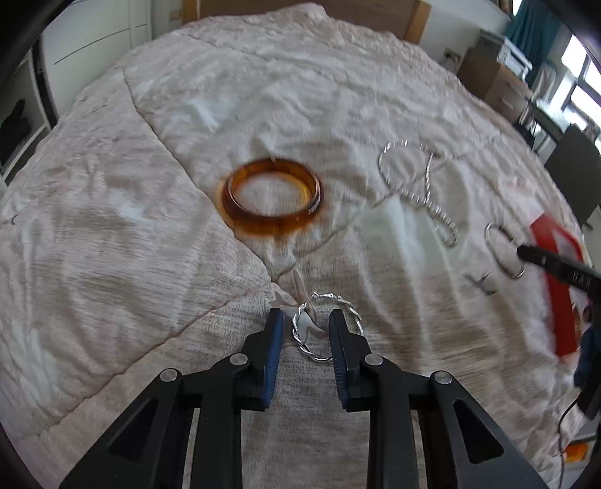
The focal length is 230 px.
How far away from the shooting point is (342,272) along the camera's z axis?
0.140 meters

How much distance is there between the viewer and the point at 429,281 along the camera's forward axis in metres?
0.142

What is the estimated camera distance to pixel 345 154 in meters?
0.192

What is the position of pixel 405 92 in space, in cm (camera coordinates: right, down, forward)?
(20.7, -33.6, 35.6)

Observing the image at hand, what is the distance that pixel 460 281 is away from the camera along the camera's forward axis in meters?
0.149

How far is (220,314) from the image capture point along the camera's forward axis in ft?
0.366

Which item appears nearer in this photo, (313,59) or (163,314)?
(163,314)

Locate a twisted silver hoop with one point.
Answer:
(323, 327)

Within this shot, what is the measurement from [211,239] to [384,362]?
0.384 feet

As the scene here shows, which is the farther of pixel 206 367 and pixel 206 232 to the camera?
pixel 206 232

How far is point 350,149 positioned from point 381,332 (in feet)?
0.521

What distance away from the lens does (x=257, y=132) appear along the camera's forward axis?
19.9 cm

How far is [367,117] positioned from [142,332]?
0.308 metres

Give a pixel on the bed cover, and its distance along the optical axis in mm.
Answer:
(113, 245), 113 mm

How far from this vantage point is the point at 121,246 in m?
0.114

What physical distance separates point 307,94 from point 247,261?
0.825ft

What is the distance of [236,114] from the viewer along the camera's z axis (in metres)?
0.214

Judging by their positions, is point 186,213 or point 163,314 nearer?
point 163,314

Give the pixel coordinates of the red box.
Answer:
[560, 286]

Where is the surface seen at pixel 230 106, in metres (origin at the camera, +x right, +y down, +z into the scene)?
(-0.088, -0.176, 0.222)
